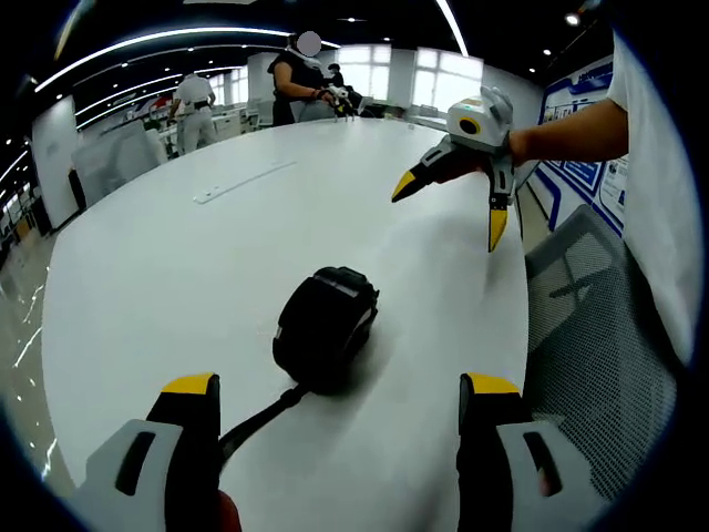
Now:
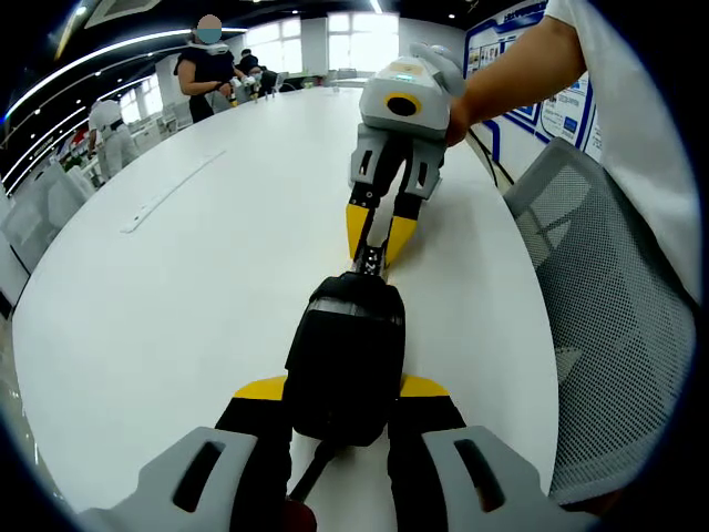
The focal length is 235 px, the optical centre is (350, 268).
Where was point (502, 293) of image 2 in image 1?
[490, 333]
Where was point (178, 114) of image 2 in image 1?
[262, 111]
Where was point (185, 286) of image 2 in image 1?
[240, 256]
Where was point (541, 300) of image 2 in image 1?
[527, 351]
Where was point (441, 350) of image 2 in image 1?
[417, 358]
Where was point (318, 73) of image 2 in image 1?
[401, 105]
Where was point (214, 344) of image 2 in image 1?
[248, 300]
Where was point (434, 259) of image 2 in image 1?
[439, 291]
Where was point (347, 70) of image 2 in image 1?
[429, 108]
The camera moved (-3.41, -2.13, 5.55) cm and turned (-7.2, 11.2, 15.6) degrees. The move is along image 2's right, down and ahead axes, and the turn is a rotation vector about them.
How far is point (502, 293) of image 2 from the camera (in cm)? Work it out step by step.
Same point in image 1: (490, 333)
Lens distortion: too large to triangulate
Estimated depth ~ 20.6 cm
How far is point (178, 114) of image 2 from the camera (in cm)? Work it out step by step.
Same point in image 1: (262, 111)
Lens distortion: too large to triangulate
Estimated depth ~ 244.4 cm
